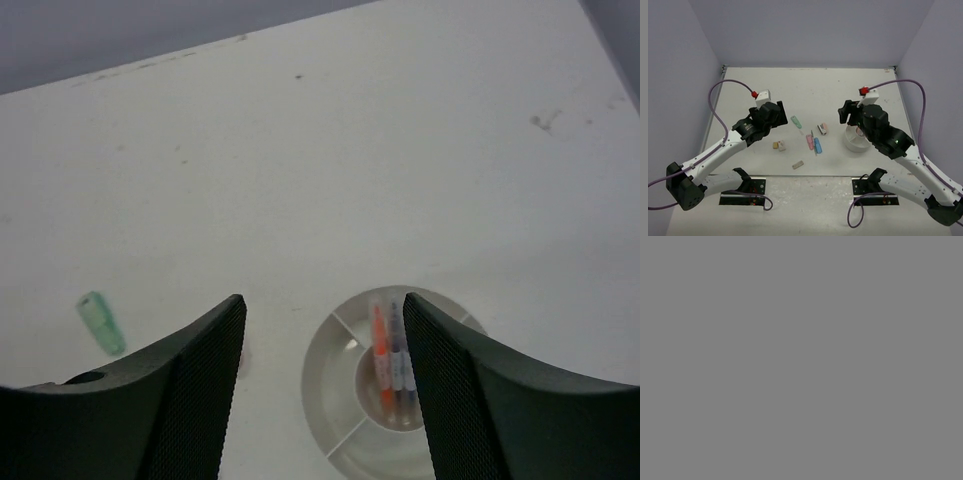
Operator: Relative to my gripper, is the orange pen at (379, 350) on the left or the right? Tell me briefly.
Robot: Right, I think.
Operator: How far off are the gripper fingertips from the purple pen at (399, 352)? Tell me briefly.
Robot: I estimate 13.5 centimetres.
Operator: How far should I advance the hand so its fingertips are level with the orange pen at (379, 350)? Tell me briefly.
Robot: 3.4 centimetres along the approach axis.
